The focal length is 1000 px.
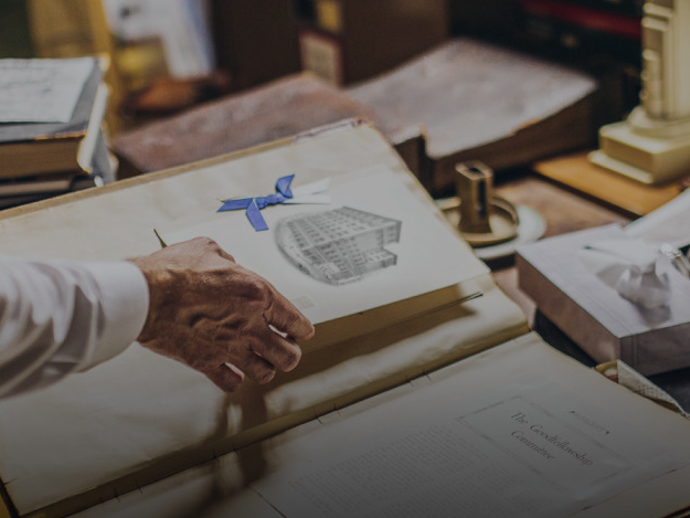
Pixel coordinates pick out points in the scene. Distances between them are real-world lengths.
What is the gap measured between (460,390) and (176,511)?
0.26 meters

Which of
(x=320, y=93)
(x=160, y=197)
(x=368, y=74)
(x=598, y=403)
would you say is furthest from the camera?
(x=368, y=74)

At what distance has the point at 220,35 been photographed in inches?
128

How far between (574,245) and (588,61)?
663 mm

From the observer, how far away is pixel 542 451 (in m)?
0.74

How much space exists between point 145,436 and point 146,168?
2.49 feet

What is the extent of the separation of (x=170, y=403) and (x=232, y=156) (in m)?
0.34

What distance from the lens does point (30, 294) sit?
0.61 m

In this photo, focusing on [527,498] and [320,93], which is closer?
[527,498]

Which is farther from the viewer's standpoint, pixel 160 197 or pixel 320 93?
pixel 320 93

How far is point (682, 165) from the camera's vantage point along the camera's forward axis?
4.57ft

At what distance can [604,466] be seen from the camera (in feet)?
2.33

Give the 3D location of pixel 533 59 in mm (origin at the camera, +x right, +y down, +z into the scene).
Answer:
(315, -332, 1690)

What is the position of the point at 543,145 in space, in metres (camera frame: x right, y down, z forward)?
(0.30, -0.17, 1.53)

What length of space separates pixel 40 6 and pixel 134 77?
474 millimetres

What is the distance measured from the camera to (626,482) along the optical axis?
69cm

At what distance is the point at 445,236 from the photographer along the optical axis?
0.95 m

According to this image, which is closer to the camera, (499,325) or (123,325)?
(123,325)

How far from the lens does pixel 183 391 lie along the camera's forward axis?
2.65ft

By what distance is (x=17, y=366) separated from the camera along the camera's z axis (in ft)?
1.99

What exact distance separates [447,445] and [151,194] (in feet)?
1.33

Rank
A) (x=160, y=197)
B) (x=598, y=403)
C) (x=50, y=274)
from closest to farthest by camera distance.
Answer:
1. (x=50, y=274)
2. (x=598, y=403)
3. (x=160, y=197)

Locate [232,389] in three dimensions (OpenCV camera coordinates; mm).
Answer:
(-89, 103, 781)
